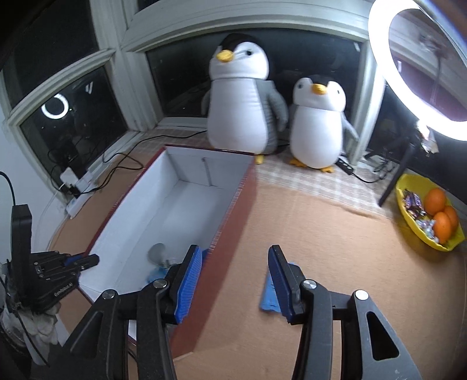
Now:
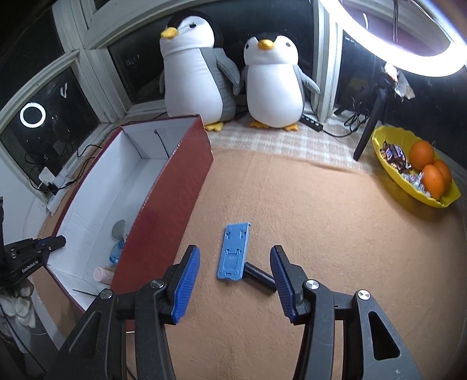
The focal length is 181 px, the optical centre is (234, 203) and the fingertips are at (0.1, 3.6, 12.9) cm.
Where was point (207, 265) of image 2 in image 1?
[251, 297]
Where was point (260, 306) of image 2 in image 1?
[296, 333]
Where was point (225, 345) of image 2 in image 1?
[261, 365]
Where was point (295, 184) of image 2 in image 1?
[330, 228]
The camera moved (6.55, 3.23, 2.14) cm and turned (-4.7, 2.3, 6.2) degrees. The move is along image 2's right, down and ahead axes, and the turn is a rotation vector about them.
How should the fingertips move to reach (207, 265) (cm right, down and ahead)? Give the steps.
Same point in image 1: (251, 297)
Lens distortion: too large to triangulate
Depth ~ 23.0 cm
Right of the camera ~ -3.6 cm
Down from the camera ~ 8.4 cm
Offset = (right, down, depth) - fingertips = (-3.6, 8.4, 23.0) - (0.1, 3.6, 12.9) = (-3.7, 4.8, 10.1) cm
If I closed now, would that point be between the fingertips? no
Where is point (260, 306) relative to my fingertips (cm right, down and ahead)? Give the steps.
Same point in image 1: (296, 333)
Lens distortion: too large to triangulate
Depth ~ 19.4 cm
Right of the camera ~ 3.2 cm
Down from the camera ~ 12.6 cm
Offset = (right, down, depth) - fingertips = (3.2, 12.6, 19.4) - (0.1, 3.6, 12.9) = (3.1, 9.0, 6.5) cm
If I closed now, would that point be between the fingertips? no
